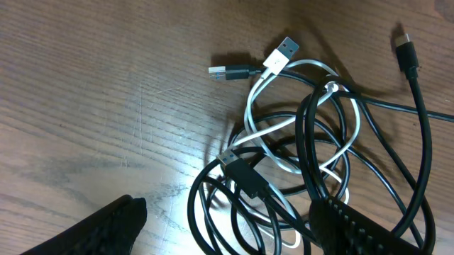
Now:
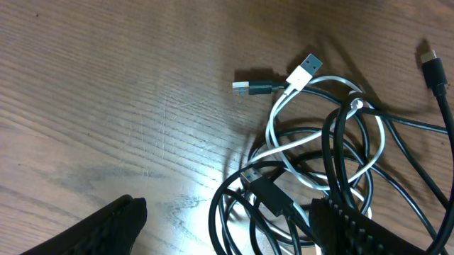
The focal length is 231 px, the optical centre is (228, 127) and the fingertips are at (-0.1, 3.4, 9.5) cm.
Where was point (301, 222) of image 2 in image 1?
[279, 205]
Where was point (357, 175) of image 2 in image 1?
[335, 157]
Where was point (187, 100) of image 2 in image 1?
[163, 86]
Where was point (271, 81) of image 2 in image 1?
[248, 65]
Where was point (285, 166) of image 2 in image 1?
[264, 152]
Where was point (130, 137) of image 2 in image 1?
[105, 127]
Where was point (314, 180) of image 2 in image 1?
[294, 165]
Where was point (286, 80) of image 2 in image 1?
[263, 64]
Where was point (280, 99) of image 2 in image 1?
[257, 84]
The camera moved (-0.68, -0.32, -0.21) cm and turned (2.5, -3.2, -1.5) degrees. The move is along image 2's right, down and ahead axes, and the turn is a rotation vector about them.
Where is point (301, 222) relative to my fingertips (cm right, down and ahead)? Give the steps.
In image 1: (279, 205)
Lens distortion: small
Corrected for the turn = (279, 205) rotated by (-2.5, 3.2, 1.5) degrees = (291, 219)
Shift in x = 291 - 301 = -10 px
Pixels from centre = 291 - 228 = 63 px
Depth = (focal length * move right - pixels from centre * move ahead) / shift = (231 * (-0.68) - 63 * (-0.21)) / (-10) = (-157.08 - (-13.23)) / (-10) = -143.85 / (-10) = 14.4 cm
Right of the camera = (x - centre x) * depth / focal length = (301 - 228) * 14.4 / 231 = 4.6 cm
Down from the camera = (y - centre y) * depth / focal length = (222 - 127) * 14.4 / 231 = 5.9 cm
From the fingertips = (right, down, depth) - fingertips = (4.6, 5.9, 14.4) - (-0.1, 3.4, 9.5) = (4.7, 2.5, 4.9) cm
Between the fingers? no
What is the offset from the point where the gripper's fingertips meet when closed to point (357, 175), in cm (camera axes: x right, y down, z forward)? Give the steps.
In image 1: (335, 157)
Lens distortion: small
Corrected for the turn = (335, 157) rotated by (-2.5, 3.2, 1.5) degrees = (351, 171)
Shift in x = 351 - 357 = -6 px, too small to triangulate
Estimated depth ≈ 18.0 cm
Right of the camera = (x - centre x) * depth / focal length = (357 - 228) * 18.0 / 231 = 10.1 cm
Down from the camera = (y - centre y) * depth / focal length = (175 - 127) * 18.0 / 231 = 3.7 cm
From the fingertips = (right, down, depth) - fingertips = (10.1, 3.7, 18.0) - (-0.1, 3.4, 9.5) = (10.2, 0.3, 8.5) cm
Between the fingers? no
